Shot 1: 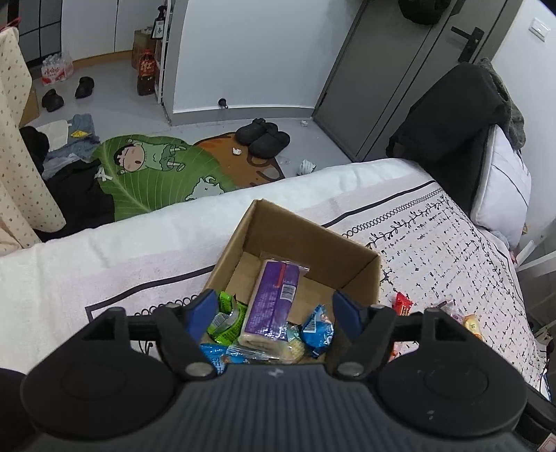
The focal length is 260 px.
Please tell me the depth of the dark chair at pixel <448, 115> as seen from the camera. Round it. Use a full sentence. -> In camera coordinates, the dark chair at pixel <448, 115> has a depth of 49 centimetres.
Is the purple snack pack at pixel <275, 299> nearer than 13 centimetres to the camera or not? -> nope
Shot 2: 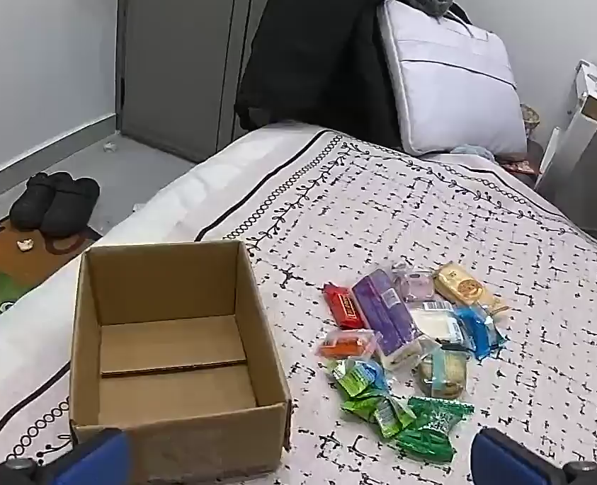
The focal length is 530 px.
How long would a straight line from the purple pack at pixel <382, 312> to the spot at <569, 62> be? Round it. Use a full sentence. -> A string stretched from the purple pack at pixel <382, 312> to the spot at <569, 62> would measure 91 centimetres.
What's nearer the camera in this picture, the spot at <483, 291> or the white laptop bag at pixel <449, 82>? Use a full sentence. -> Comparing how far the spot at <483, 291> and the white laptop bag at pixel <449, 82> are from the camera, the nearer is the spot at <483, 291>.
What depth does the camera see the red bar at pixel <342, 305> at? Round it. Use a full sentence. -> The red bar at pixel <342, 305> lies at roughly 56 centimetres from the camera.
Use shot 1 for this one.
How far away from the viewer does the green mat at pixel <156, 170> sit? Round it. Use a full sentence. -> The green mat at pixel <156, 170> appears at a camera distance of 95 centimetres.
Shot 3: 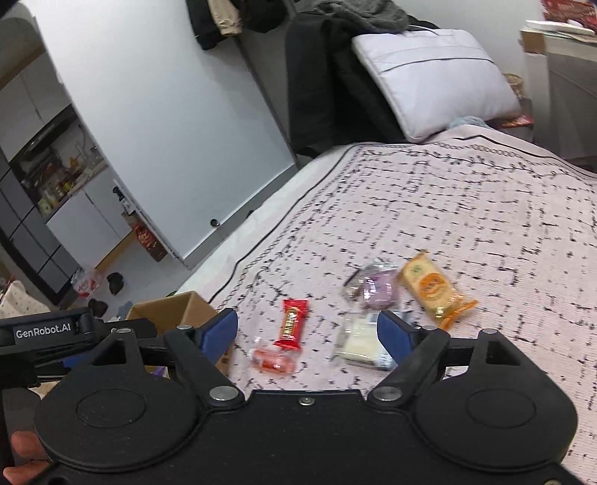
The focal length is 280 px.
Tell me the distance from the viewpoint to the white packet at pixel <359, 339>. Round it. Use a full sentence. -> The image puts the white packet at pixel <359, 339> at a depth of 26 centimetres.
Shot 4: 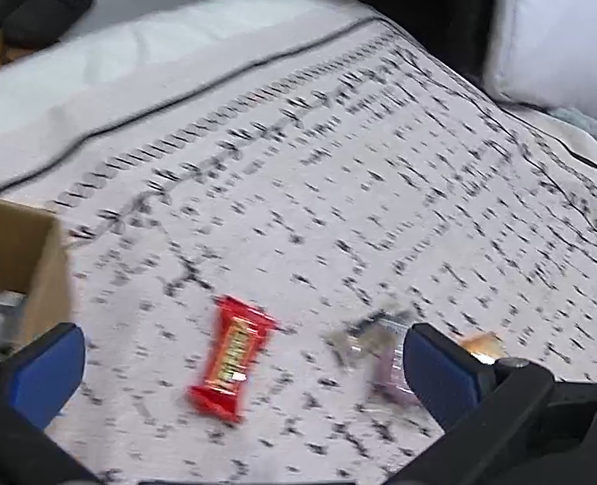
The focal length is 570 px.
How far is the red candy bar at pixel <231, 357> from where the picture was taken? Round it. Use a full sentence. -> The range from the camera to the red candy bar at pixel <231, 357> is 30 centimetres.
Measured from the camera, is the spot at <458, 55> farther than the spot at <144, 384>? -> yep
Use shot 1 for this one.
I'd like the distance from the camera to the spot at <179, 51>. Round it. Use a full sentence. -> The estimated depth of the spot at <179, 51> from the camera is 87 centimetres.
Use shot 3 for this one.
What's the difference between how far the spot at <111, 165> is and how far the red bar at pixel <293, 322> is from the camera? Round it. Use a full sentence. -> The difference in camera distance, the spot at <111, 165> minus the red bar at pixel <293, 322>, is 72 centimetres.
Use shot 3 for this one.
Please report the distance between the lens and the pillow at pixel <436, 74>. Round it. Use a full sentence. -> In camera coordinates, the pillow at pixel <436, 74> has a depth of 46 centimetres.
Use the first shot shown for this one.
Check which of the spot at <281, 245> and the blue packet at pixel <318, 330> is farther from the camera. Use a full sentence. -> Looking at the spot at <281, 245> and the blue packet at pixel <318, 330>, the one further back is the spot at <281, 245>.
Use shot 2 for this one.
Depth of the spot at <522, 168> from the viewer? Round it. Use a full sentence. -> From the lens, the spot at <522, 168> is about 104 centimetres away.
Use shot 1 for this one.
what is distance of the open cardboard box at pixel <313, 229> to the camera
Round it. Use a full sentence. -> Looking through the camera, the open cardboard box at pixel <313, 229> is about 28 centimetres away.
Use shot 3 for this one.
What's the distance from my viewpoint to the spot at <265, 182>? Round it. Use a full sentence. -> The distance from the camera to the spot at <265, 182> is 163 centimetres.
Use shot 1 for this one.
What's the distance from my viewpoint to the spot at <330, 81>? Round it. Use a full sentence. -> The spot at <330, 81> lies at roughly 138 centimetres from the camera.
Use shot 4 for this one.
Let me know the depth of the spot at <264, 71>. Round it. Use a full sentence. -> The range from the camera to the spot at <264, 71> is 47 centimetres.
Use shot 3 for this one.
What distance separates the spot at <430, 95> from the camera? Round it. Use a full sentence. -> Looking through the camera, the spot at <430, 95> is about 46 centimetres away.
